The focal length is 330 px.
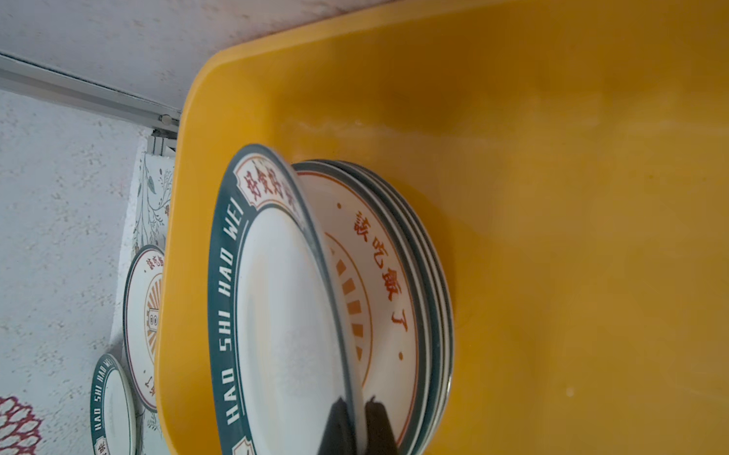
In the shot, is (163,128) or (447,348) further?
(163,128)

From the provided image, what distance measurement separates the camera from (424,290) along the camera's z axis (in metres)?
0.149

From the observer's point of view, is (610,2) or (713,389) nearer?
(610,2)

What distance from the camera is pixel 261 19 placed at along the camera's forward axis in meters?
0.161

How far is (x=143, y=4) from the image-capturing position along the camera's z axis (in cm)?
17.4

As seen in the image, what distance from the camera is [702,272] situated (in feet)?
0.382

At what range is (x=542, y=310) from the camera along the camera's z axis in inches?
5.76

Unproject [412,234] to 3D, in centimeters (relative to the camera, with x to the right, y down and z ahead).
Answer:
(2.2, 0.3, 15.5)

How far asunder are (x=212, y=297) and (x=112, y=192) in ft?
1.321

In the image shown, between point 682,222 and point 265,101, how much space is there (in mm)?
221

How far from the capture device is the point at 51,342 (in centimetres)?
46.4

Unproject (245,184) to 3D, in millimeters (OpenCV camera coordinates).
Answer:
(-57, -19, 157)

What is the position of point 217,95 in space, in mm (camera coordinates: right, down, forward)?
(-94, -78, 209)

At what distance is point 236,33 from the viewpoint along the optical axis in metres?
0.185

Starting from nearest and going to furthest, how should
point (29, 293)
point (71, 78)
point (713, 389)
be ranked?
point (713, 389) < point (71, 78) < point (29, 293)

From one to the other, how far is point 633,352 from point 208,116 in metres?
0.251

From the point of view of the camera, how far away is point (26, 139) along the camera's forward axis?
16.04 inches

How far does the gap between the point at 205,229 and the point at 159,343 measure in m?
0.083

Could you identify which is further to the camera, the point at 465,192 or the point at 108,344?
the point at 108,344

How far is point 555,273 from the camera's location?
143 mm

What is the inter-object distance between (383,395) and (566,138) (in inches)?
5.49

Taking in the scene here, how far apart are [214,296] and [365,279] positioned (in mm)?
103

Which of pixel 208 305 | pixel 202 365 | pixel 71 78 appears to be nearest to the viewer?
pixel 208 305
